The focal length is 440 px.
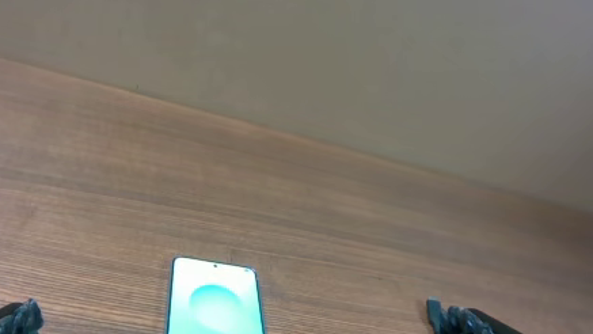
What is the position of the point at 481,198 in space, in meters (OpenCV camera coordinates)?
(0.279, 0.049, 0.703)

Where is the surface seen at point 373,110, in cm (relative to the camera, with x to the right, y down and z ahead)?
(11.1, -8.2, 66.2)

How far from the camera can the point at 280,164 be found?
0.554m

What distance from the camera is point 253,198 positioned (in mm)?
466

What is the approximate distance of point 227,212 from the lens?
0.426 metres

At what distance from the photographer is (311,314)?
35.1cm

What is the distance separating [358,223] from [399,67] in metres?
0.252

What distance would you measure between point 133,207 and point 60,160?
3.56 inches

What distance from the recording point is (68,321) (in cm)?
26.1

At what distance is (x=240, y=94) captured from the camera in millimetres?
613

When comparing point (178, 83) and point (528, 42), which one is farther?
point (528, 42)

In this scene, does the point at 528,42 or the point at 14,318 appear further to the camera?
the point at 528,42

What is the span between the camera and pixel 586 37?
0.660 meters

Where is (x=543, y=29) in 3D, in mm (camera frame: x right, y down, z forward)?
(337, -189, 641)

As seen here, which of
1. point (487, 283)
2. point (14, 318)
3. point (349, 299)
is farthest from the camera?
point (487, 283)

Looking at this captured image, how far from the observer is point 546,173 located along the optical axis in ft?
2.550

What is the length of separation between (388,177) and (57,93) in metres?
0.453

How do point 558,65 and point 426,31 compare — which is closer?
point 426,31

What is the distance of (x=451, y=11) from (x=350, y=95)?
0.168 m

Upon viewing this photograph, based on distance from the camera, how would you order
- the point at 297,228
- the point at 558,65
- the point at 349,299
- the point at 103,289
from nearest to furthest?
the point at 103,289 < the point at 349,299 < the point at 297,228 < the point at 558,65

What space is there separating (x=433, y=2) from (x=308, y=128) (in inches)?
9.20

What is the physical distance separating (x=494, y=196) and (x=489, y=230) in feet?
0.458

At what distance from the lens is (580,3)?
63.2cm
